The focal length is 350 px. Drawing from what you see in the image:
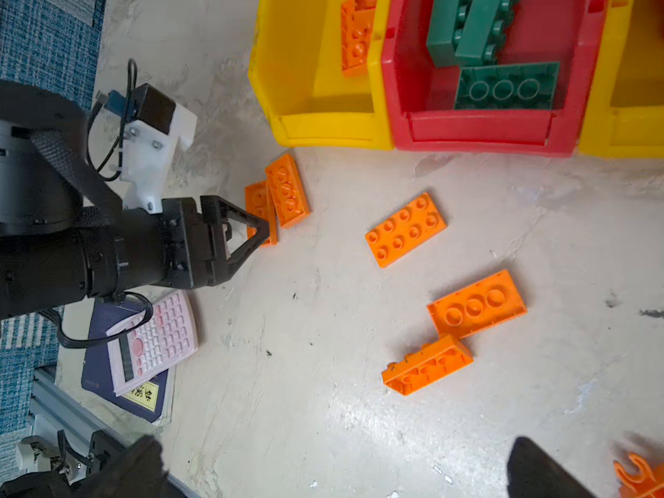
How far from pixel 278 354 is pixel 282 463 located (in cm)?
10.1

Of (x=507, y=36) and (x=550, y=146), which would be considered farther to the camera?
(x=507, y=36)

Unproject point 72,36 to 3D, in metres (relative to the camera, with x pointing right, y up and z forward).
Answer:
(-0.436, 0.334, 0.612)

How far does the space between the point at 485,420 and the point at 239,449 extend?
0.260 m

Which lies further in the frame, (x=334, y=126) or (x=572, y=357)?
(x=334, y=126)

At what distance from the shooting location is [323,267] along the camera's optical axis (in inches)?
13.52

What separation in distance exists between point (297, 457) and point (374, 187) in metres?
0.255

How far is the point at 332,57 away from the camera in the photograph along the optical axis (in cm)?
35.3

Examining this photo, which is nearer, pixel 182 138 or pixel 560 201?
pixel 560 201

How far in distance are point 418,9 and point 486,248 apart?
169 millimetres

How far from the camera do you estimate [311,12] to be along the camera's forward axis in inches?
13.48

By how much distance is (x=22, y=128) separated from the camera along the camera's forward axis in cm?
16.7

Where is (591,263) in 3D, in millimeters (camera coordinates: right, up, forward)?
(175, -10, 237)

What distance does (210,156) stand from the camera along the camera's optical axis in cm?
43.6

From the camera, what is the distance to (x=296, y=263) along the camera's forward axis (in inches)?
14.17

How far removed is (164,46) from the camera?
0.499m

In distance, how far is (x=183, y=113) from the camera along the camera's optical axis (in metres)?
0.294
